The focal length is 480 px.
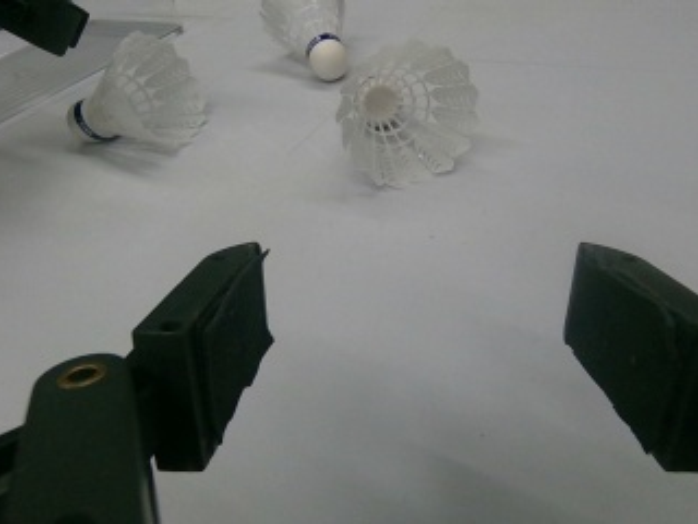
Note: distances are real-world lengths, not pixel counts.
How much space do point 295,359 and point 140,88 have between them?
0.207 meters

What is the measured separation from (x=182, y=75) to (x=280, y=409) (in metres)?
0.235

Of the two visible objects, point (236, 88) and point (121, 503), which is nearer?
point (121, 503)

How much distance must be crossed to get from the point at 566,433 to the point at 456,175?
0.423ft

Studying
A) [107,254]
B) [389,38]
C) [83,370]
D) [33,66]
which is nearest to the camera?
[83,370]

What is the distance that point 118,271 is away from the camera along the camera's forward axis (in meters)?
0.212

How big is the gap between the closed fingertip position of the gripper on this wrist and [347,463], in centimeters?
5.6

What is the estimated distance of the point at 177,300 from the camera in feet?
0.251

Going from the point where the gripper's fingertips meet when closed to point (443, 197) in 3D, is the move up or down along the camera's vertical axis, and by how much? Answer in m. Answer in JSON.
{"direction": "up", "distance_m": 0.035}

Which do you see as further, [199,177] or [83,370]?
[199,177]

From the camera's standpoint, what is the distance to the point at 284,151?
0.264 meters

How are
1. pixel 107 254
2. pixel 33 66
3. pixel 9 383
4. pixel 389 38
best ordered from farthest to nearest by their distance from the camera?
1. pixel 33 66
2. pixel 389 38
3. pixel 107 254
4. pixel 9 383

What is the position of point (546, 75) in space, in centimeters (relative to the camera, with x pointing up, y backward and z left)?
(11.3, -27.9, -12.0)

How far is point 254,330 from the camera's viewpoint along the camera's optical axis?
0.305ft

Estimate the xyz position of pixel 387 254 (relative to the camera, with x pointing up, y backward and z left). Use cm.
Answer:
(0.3, -19.0, -1.6)

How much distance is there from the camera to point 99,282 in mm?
209

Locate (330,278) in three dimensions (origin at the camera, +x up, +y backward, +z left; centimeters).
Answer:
(-0.6, -18.6, 0.7)

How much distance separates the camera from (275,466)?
5.34 inches

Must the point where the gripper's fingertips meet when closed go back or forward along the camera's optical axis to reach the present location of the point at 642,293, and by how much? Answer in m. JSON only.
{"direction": "back", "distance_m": 0.038}

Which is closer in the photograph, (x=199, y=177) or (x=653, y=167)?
(x=653, y=167)

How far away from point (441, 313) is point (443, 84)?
0.361 feet

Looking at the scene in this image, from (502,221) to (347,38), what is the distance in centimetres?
25.7

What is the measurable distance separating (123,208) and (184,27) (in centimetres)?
30.6

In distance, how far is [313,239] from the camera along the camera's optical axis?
0.205m

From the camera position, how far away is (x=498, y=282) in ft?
0.555

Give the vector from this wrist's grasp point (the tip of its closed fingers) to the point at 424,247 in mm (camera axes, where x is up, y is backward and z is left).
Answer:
(12, -78, -14)

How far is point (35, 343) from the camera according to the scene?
0.620 ft
